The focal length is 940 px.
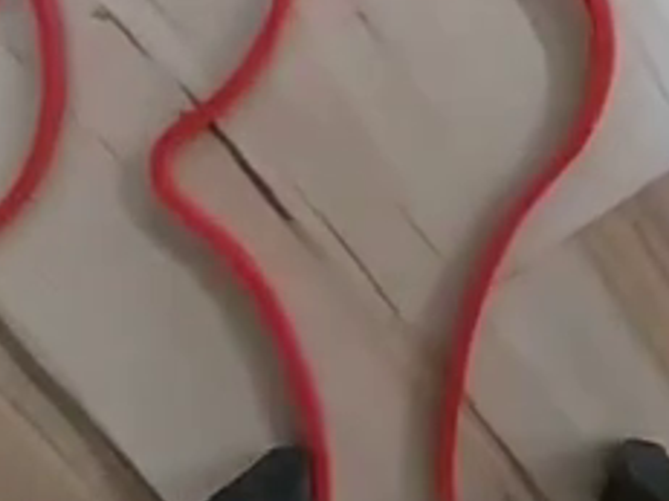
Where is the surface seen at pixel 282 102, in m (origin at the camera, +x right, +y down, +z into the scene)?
(-0.005, -0.016, 0.103)

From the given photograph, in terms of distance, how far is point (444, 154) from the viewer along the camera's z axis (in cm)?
10.2

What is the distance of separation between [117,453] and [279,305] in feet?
0.085

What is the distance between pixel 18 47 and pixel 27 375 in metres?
0.036

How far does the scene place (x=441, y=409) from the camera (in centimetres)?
10.6

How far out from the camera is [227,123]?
0.104 metres

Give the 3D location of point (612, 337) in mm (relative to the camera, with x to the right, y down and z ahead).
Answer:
(31, 10, 104)

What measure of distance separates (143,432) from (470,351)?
39 mm

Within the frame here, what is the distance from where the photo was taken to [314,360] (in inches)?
4.18

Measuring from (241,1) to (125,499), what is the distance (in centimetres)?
5.8

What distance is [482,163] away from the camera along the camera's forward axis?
102mm

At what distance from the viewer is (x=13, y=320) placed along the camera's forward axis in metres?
0.108

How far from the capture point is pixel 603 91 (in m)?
0.100

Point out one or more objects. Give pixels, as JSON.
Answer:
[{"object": "red band", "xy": [380, 180]}]

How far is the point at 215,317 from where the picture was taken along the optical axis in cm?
10.6
